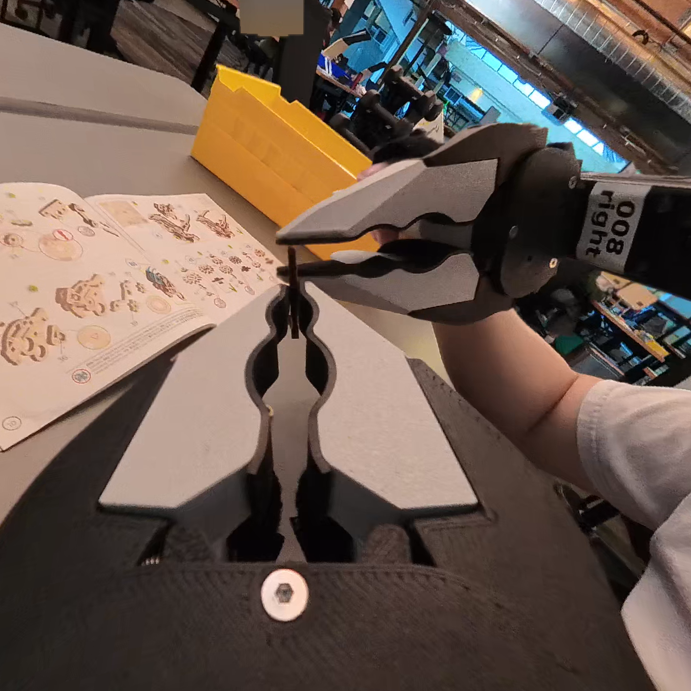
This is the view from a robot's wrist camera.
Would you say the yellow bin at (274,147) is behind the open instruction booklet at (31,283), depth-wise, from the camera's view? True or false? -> true
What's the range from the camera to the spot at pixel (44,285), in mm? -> Around 185 millimeters.
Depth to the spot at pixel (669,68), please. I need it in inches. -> Approximately 180.4 inches.
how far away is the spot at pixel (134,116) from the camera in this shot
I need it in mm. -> 418 millimeters from the camera.
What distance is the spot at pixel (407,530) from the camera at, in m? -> Somewhere near 0.066 meters.
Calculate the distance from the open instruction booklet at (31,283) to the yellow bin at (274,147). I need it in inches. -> Somewhere around 12.4 inches.
